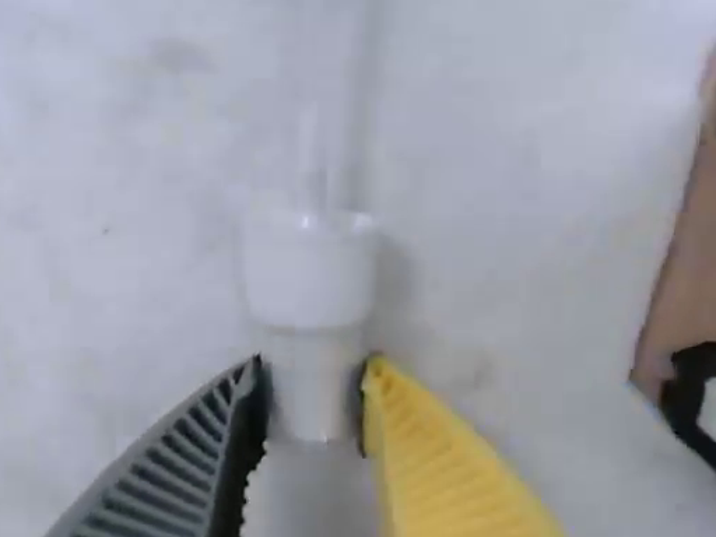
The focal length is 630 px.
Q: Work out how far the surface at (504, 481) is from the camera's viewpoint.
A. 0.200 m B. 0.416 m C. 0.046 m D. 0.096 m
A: D.
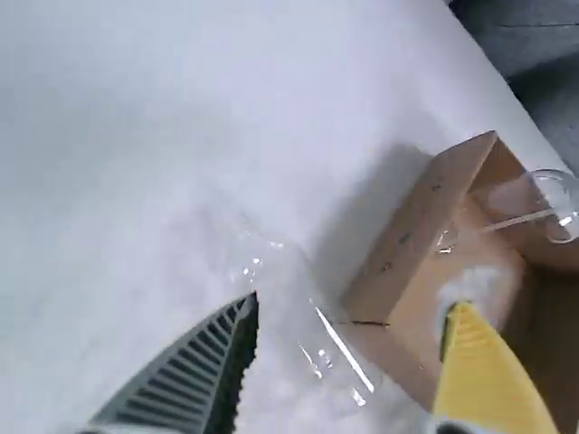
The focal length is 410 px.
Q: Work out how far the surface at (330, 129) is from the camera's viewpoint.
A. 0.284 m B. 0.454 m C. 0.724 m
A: A.
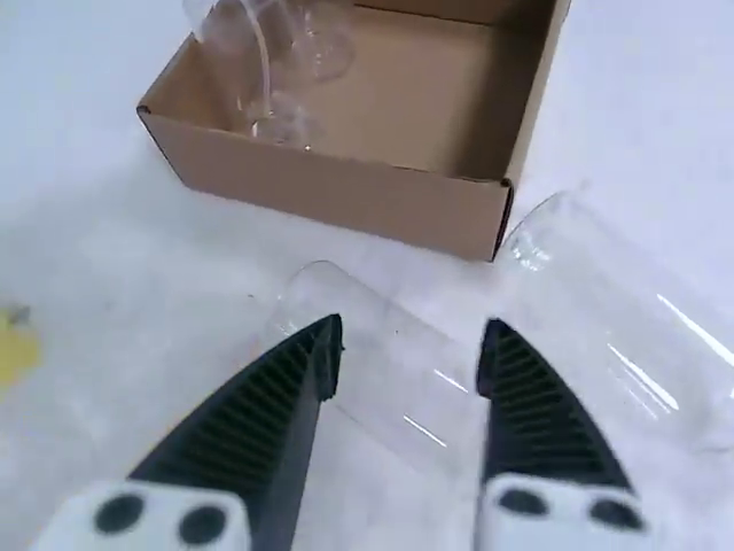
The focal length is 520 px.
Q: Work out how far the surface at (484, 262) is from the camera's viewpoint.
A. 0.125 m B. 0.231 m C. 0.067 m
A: B.
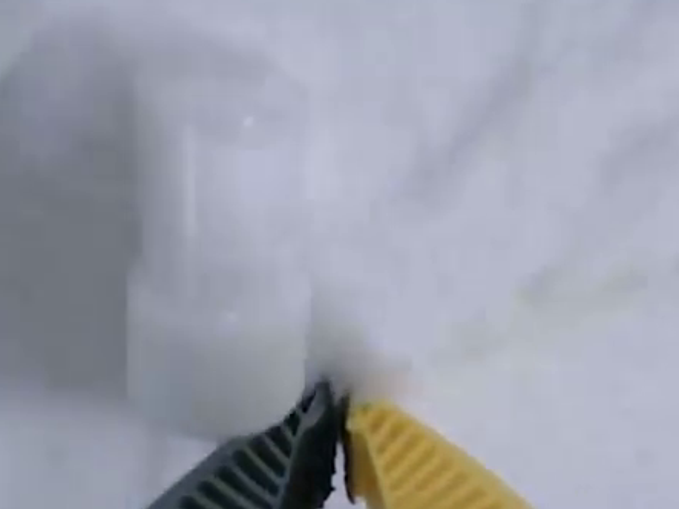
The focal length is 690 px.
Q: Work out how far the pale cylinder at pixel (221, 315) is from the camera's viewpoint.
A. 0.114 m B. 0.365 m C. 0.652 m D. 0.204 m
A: A.
